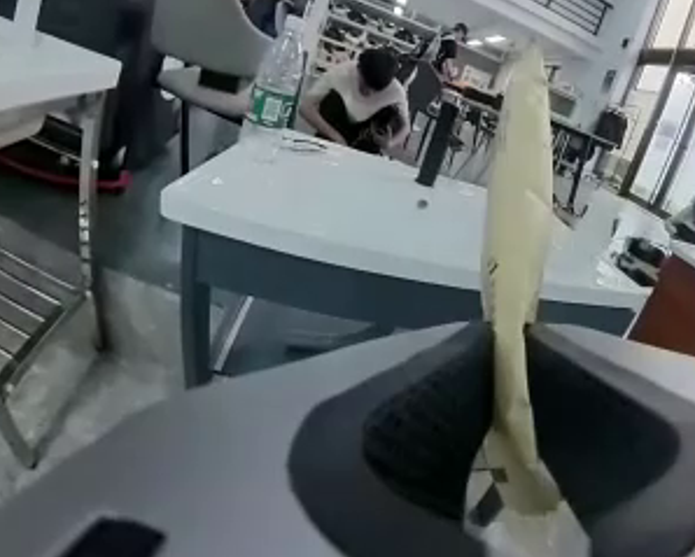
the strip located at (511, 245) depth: 9.7 cm.
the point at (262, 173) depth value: 51.6 cm.
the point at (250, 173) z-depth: 50.6 cm.
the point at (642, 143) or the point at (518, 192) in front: The point at (518, 192).
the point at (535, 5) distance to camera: 415.4 cm.
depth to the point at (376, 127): 186.1 cm.
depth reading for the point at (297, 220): 43.2 cm.
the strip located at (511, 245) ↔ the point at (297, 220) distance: 35.7 cm.
